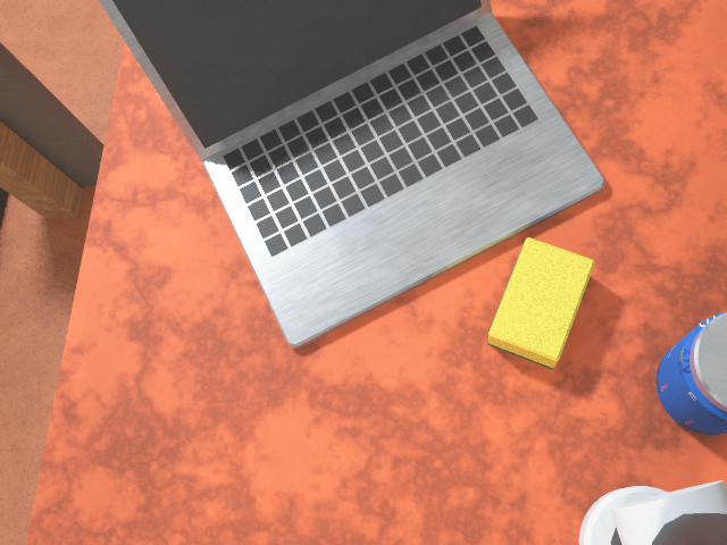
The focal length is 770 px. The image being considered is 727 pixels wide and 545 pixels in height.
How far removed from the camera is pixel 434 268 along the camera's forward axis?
649 mm

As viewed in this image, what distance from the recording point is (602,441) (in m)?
0.601

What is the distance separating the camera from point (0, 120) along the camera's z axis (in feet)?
4.829

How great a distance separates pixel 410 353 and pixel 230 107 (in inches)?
10.61

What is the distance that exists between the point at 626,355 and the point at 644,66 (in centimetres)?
26.5

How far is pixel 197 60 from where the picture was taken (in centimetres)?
64.4

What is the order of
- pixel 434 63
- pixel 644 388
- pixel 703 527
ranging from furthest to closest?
pixel 434 63
pixel 644 388
pixel 703 527

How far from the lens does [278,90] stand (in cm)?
69.0

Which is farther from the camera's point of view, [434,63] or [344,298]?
[434,63]

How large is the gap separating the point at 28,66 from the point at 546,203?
5.387ft

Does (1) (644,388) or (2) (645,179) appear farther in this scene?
(2) (645,179)

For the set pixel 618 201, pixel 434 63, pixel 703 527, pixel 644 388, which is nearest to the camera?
pixel 703 527

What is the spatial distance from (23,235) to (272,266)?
50.84 inches

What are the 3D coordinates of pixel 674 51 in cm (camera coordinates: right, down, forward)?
(27.9, -19.8, 69.1)

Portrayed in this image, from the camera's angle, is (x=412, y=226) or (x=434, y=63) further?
(x=434, y=63)

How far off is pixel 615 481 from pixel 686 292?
164 mm

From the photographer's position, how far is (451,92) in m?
0.694

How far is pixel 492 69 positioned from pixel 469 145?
0.078 m

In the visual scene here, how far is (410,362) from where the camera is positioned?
25.19 inches

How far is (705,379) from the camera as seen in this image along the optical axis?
1.646 ft

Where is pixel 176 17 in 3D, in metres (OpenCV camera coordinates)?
(-0.149, -0.203, 0.614)

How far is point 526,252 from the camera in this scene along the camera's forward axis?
614mm

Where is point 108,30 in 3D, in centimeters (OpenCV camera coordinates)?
(-62.7, -59.6, 189.2)
